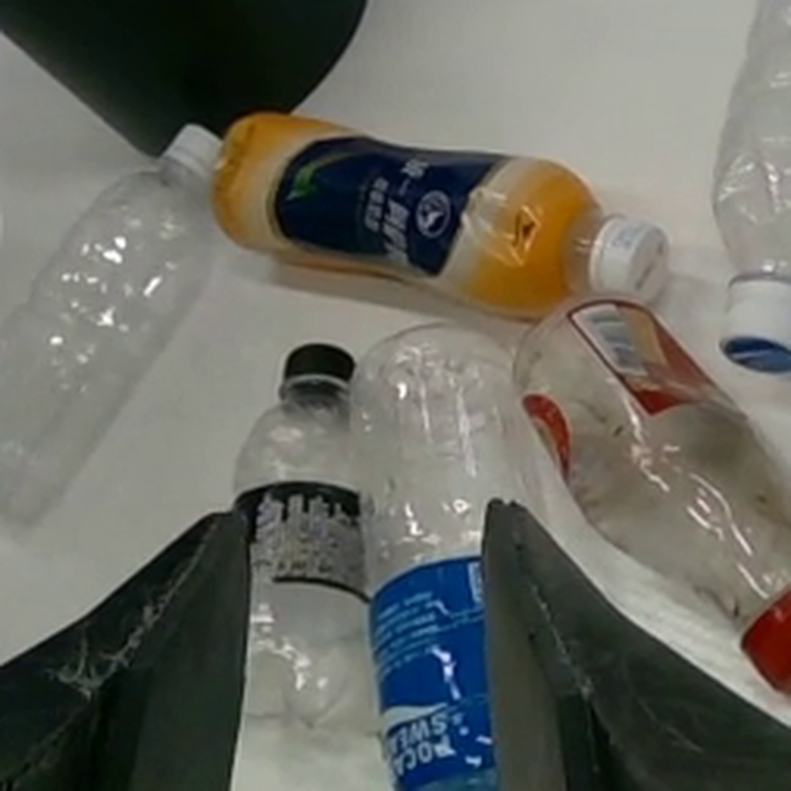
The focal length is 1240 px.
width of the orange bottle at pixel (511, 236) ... 5.1 cm
